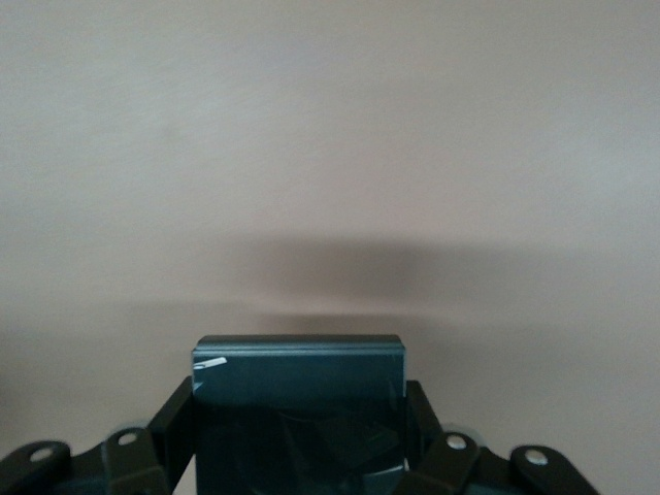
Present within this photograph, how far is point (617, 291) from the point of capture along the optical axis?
0.229 metres

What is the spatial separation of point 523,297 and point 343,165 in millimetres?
126

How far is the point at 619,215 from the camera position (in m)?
0.223

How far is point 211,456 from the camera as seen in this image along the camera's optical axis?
0.456 feet

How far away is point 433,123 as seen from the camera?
20.9 cm

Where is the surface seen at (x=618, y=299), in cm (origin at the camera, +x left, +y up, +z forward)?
(-16.6, -2.9, 23.0)

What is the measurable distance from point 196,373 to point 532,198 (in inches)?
7.49

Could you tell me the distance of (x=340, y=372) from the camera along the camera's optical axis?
14.2 cm

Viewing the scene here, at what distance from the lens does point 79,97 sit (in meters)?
0.196

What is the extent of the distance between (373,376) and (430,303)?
9.0cm

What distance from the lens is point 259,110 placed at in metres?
0.202

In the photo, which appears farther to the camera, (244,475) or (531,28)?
(531,28)

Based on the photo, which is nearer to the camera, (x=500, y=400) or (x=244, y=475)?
(x=244, y=475)

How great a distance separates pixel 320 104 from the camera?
0.204 meters

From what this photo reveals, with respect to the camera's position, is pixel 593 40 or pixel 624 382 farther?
pixel 624 382

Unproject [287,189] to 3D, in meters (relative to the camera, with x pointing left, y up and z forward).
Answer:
(0.024, 0.031, 0.209)

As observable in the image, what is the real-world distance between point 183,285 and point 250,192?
2.41 inches
